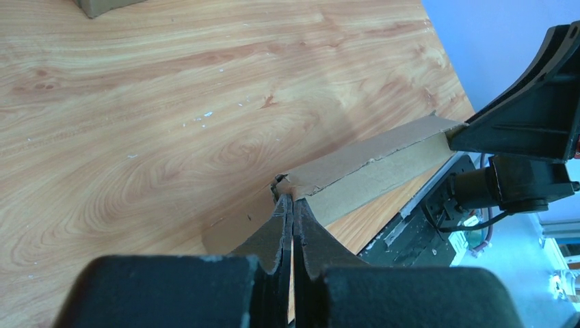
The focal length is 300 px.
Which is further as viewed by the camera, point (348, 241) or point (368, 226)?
point (368, 226)

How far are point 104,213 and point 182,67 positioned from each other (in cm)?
14.8

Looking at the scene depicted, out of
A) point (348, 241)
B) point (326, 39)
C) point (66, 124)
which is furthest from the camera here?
point (326, 39)

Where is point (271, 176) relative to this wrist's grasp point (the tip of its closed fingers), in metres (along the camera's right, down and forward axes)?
(-0.023, -0.007, 0.158)

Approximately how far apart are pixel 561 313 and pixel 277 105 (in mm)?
761

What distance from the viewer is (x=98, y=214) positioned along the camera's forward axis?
0.214 meters

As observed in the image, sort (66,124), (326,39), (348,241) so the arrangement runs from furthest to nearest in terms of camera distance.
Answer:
(326,39) > (348,241) > (66,124)

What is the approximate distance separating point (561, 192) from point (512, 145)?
0.665ft

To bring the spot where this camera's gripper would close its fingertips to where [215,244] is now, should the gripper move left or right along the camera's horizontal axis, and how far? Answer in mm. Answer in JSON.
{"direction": "left", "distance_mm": 64}

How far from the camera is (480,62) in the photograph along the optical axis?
651mm

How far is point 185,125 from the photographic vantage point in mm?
269

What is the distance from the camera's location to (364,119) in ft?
1.370

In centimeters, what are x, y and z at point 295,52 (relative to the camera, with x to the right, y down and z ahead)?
(0.0, -14.5, 37.2)

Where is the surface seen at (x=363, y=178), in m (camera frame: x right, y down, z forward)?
(0.042, 0.007, 0.183)

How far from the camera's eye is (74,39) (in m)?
0.234

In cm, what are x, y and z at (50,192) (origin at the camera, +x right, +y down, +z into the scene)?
(-16.9, 1.8, 20.2)

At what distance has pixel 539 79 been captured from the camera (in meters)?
0.218

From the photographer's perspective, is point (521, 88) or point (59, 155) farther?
point (521, 88)

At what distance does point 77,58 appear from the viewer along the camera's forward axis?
232mm

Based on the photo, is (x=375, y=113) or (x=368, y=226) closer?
(x=368, y=226)

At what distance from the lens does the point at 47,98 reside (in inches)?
8.43

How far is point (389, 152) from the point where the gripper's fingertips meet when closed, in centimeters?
9.1

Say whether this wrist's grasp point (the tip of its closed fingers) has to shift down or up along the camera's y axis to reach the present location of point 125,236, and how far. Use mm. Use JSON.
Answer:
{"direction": "down", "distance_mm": 35}

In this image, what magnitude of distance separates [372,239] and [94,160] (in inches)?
11.95

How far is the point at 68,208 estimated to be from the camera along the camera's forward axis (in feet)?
0.673

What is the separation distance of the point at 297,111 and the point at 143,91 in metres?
0.164

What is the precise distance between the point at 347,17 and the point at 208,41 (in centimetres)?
25.3
